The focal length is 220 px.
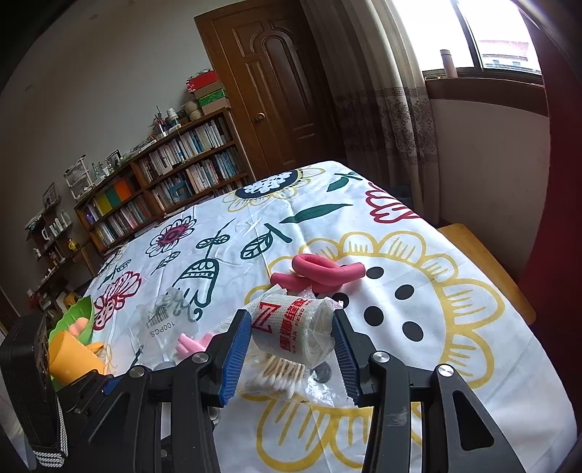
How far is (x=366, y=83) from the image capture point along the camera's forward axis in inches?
41.42

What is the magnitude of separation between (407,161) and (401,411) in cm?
134.3

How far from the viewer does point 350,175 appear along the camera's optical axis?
16.73 inches

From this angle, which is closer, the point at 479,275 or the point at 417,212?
the point at 479,275

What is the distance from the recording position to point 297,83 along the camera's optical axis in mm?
1405

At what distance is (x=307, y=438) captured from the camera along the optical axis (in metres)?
0.115

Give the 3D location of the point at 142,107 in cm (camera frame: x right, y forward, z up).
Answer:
(-119.3, 118.2, 118.6)

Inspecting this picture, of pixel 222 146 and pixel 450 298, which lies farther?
pixel 222 146

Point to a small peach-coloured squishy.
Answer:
[78,325]

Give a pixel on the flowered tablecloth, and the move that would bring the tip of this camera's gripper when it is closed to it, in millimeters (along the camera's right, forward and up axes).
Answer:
(418, 250), offset (134, 86, 42)

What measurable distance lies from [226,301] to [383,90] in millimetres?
1377

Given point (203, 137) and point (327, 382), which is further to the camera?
point (203, 137)

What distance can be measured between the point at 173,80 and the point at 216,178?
0.941 meters

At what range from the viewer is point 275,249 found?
11.64 inches

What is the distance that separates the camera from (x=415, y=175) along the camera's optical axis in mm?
1079

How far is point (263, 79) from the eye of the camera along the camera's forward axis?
1332mm

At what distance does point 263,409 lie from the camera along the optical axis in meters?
0.140

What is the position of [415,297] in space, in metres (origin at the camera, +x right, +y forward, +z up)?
(0.109, 0.175, -0.036)

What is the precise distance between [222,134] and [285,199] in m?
1.327
